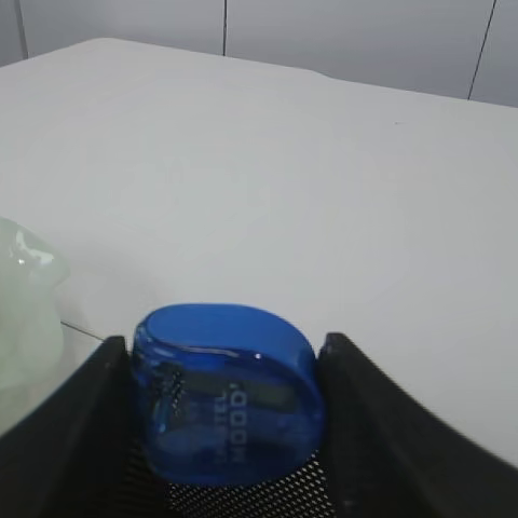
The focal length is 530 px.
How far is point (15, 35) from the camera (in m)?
1.131
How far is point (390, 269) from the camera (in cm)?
38.6
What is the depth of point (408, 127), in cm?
61.9
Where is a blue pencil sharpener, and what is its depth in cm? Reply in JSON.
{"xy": [230, 401], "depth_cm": 10.5}
